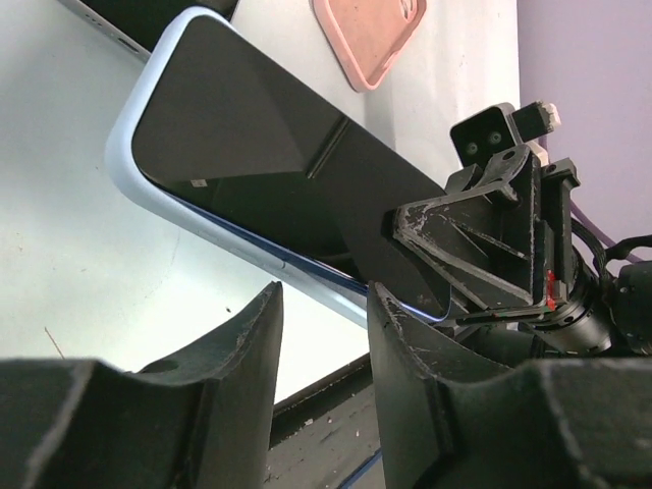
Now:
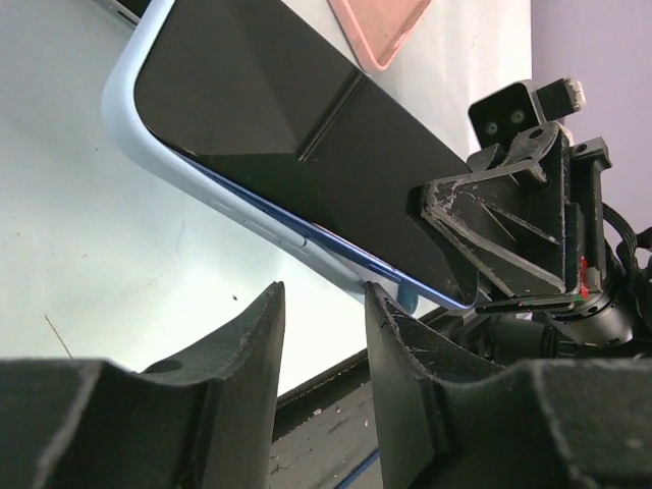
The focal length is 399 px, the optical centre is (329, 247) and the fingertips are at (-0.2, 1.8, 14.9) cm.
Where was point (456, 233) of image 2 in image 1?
[427, 252]
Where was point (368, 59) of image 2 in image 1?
[358, 79]
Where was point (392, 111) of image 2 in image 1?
[371, 145]
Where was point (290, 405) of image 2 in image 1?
[283, 416]
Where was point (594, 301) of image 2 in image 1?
[569, 311]
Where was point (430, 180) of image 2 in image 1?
[402, 204]
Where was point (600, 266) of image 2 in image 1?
[567, 279]
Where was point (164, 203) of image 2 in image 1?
[160, 221]
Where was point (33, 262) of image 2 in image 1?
[33, 275]
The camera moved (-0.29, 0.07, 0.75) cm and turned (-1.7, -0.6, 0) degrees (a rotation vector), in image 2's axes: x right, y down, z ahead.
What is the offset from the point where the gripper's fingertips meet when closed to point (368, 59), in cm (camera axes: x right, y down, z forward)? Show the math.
In image 1: (358, 79)
Lens distortion: small
Without the rotation = (358, 79) rotated by (1.7, 0.6, 0) degrees = (363, 65)
Parallax in y = 65 - 59 = 6 px, too small to triangulate
Depth by eye ~ 26.6 cm
Right of the camera = (x - centre x) * depth / focal length = (368 - 329) * 26.6 / 399 = 2.6 cm
Down from the camera = (y - centre y) * depth / focal length = (59 - 247) * 26.6 / 399 = -12.5 cm
From the fingertips = (right, down, depth) - fingertips = (2.6, -12.5, 26.6) - (-0.2, 1.8, 14.9) = (2.8, -14.3, 11.7) cm
Would the fingertips close on that exact spot? no
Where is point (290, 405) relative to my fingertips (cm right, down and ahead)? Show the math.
In image 1: (283, 416)
Lens distortion: small
Without the rotation = (283, 416) rotated by (1.7, 0.6, 0) degrees = (288, 402)
Parallax in y = 402 - 405 = -3 px, too small to triangulate
Depth by eye ~ 22.9 cm
Right of the camera = (x - centre x) * depth / focal length = (290 - 329) * 22.9 / 399 = -2.2 cm
Down from the camera = (y - centre y) * depth / focal length = (405 - 247) * 22.9 / 399 = 9.1 cm
From the fingertips = (right, down, depth) - fingertips = (-2.2, 9.1, 22.9) - (-0.2, 1.8, 14.9) = (-2.0, 7.3, 8.0) cm
Would the fingertips close on that exact spot? no
